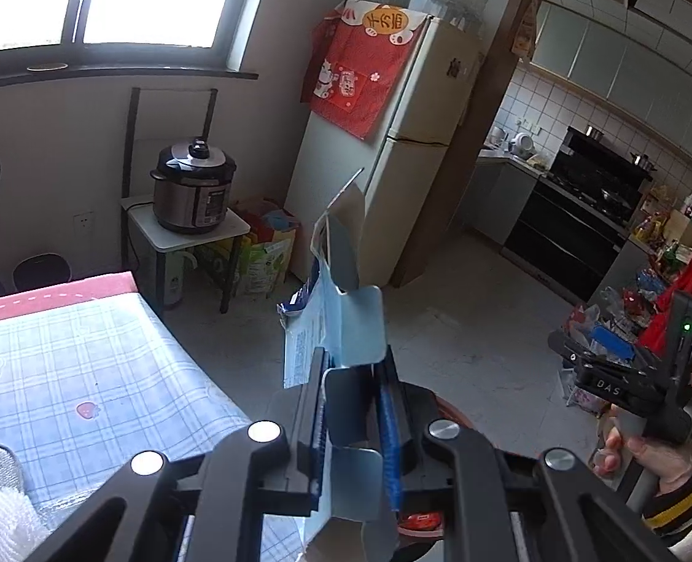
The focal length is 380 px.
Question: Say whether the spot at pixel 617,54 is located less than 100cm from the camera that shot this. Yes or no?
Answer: no

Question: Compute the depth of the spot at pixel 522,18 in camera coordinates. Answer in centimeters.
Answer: 134.6cm

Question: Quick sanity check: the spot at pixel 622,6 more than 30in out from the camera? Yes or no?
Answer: yes

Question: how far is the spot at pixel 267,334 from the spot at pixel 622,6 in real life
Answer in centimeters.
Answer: 310.4cm

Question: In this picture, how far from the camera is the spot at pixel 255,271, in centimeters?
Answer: 160.1cm

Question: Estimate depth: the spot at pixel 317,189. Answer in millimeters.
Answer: 1653mm

